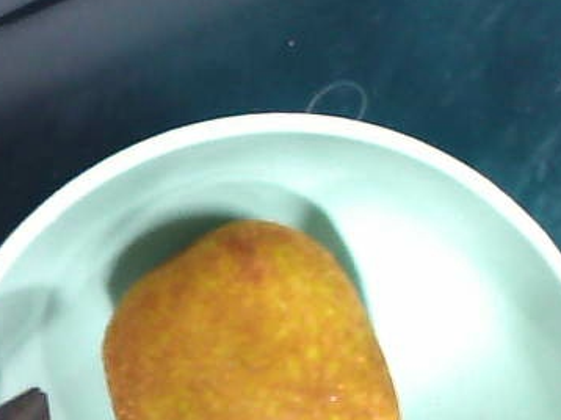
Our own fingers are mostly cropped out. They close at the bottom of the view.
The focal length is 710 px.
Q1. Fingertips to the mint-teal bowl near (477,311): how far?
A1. 6 centimetres.

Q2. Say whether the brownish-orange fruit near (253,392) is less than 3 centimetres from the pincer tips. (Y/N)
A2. Y.

